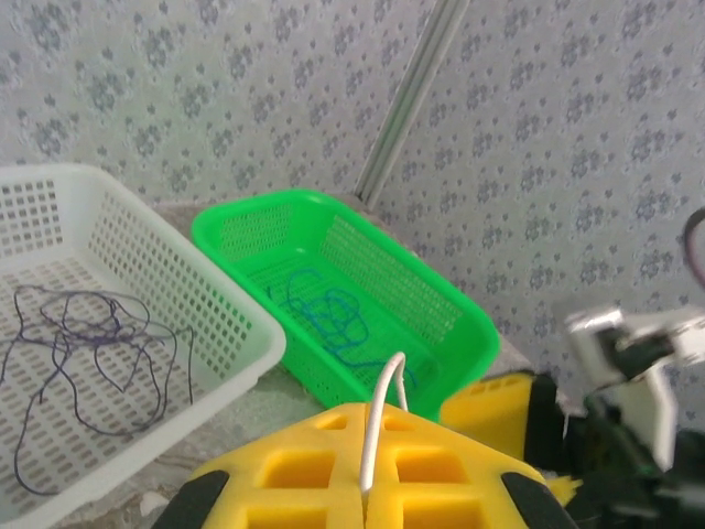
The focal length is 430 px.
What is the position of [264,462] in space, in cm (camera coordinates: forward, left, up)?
(6.7, 1.4, -3.1)

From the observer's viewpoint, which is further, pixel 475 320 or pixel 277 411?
pixel 475 320

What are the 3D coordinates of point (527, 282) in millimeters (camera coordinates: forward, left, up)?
(777, -305, -31)

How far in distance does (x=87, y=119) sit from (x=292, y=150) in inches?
13.32

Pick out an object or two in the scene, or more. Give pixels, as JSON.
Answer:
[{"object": "cream cable", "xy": [375, 423]}]

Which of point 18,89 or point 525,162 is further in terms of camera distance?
point 525,162

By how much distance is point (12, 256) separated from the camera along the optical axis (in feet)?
1.54

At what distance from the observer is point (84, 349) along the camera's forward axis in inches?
16.97

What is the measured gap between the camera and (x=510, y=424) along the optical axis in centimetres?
28.2

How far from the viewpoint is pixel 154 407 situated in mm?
414

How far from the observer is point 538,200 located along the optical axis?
2.429 ft

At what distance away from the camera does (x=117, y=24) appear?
49.8cm

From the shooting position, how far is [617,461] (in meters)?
0.19

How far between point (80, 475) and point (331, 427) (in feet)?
1.23

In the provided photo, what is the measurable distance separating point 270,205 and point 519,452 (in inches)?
17.78

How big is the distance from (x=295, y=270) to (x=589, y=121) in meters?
0.51

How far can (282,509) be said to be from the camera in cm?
5.8

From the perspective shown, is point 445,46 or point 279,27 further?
point 445,46
